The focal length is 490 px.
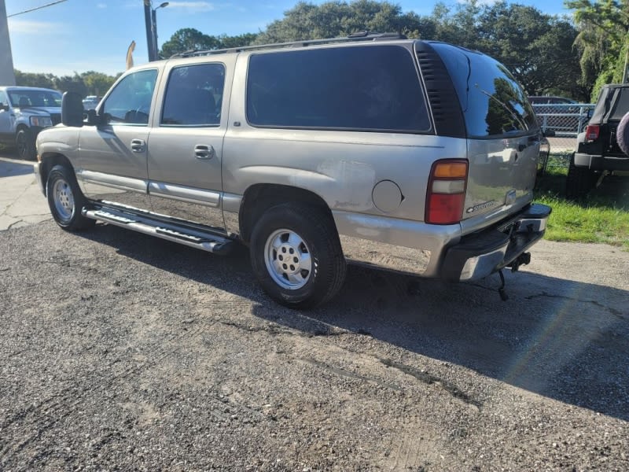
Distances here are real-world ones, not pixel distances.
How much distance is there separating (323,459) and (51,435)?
134 centimetres

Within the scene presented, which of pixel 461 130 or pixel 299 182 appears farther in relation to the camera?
pixel 299 182

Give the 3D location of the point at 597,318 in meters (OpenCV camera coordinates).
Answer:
(2.18, 0.63, 3.80)

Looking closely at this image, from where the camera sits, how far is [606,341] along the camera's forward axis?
11.2 feet

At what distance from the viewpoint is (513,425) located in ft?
8.18

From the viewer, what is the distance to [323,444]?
2350 millimetres

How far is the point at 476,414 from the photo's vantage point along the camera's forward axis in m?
2.58

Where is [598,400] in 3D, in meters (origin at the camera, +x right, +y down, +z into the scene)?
(1.55, 0.90, 2.70)

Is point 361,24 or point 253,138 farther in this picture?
point 361,24

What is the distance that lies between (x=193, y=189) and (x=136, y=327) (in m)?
1.30

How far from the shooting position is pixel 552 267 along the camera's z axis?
5.00 m

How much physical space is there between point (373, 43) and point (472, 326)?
83.4 inches

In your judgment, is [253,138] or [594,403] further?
[253,138]

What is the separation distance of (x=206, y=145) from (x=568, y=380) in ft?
10.1

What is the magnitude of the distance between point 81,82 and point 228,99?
83447 millimetres

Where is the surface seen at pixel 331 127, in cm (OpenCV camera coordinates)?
(12, -74, 338)

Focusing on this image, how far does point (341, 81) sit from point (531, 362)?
2.22 m

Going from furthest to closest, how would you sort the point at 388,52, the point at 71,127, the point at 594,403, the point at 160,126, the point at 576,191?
the point at 576,191
the point at 71,127
the point at 160,126
the point at 388,52
the point at 594,403

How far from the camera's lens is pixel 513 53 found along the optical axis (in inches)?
1544

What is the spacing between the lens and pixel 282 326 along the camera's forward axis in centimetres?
361

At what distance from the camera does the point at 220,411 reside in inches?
102

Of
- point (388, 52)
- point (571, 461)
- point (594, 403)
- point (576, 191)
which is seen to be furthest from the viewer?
point (576, 191)

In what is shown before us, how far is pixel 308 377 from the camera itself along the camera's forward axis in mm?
2926
